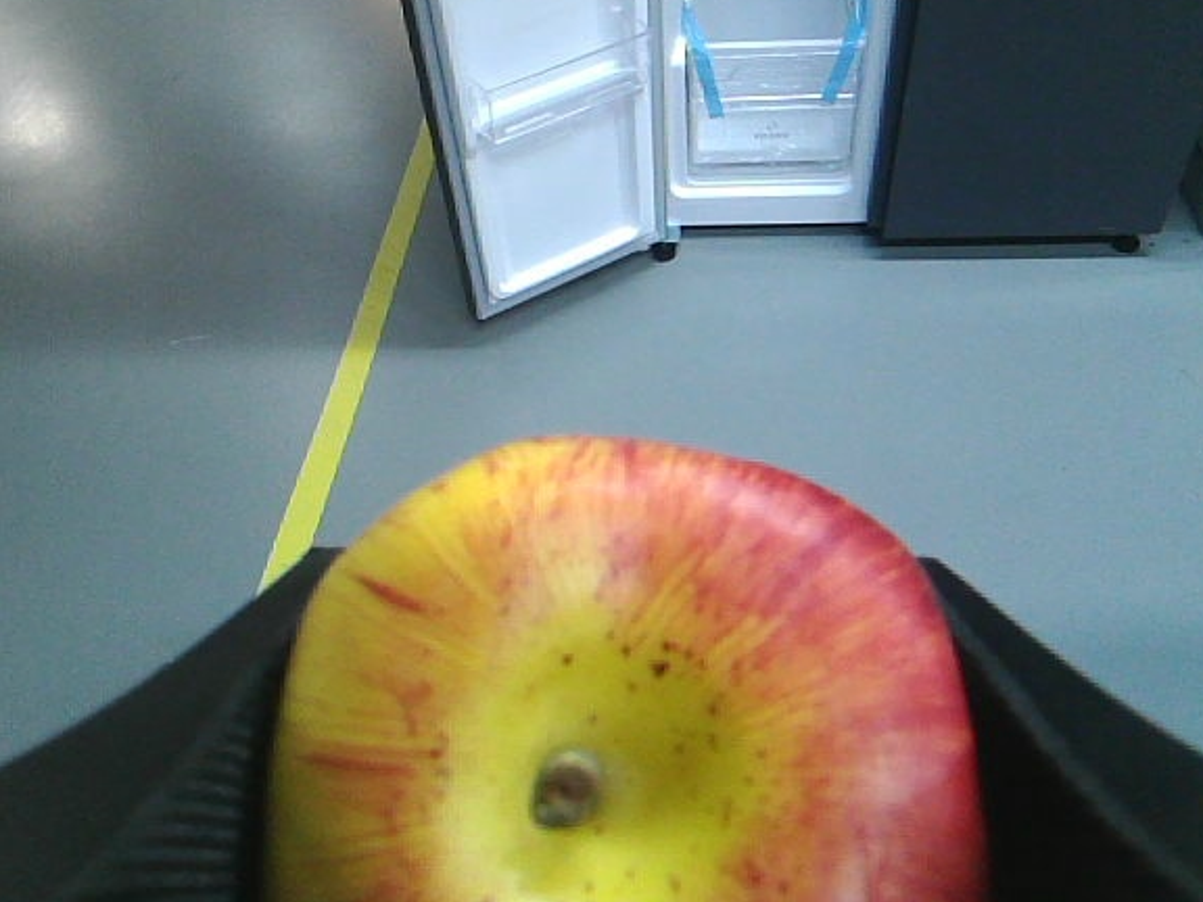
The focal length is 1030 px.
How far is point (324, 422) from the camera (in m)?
1.65
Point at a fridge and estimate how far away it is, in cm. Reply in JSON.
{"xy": [642, 69], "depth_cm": 157.3}
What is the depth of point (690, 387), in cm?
165.1
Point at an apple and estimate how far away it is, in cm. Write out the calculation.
Location: (615, 669)
Endpoints: (289, 670), (957, 670)
Size in pixels = 957 - 289 = 668 px
Real size ≈ 5.9 cm
Depth = focal length · real size / size in pixels = 1030 · 5.9 / 668 = 9.1 cm
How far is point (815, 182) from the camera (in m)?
1.88
